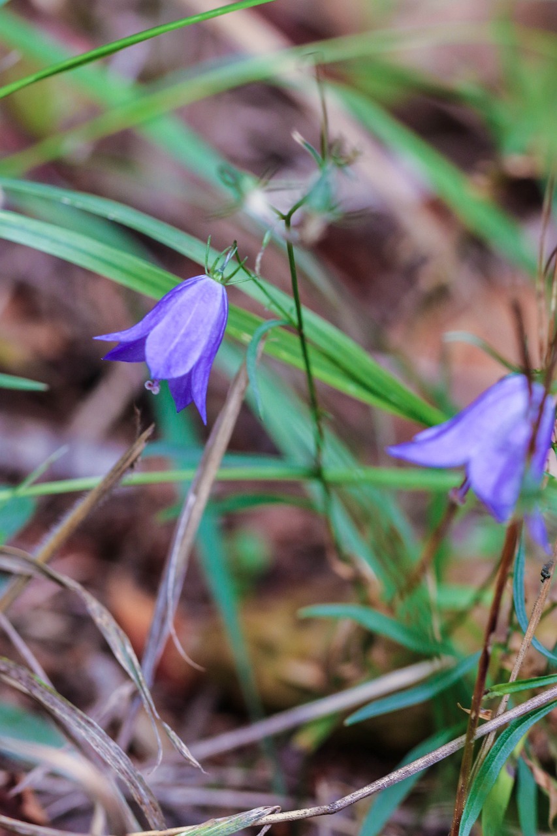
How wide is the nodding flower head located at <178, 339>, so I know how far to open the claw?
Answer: A gripper closing on the nodding flower head located at <178, 339> needs an opening of about 1.7 centimetres.
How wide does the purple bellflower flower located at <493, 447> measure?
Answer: The physical width of the purple bellflower flower located at <493, 447> comes out to 2.1 centimetres.
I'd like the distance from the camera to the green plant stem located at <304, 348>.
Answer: The green plant stem located at <304, 348> is at a depth of 14.5 centimetres.
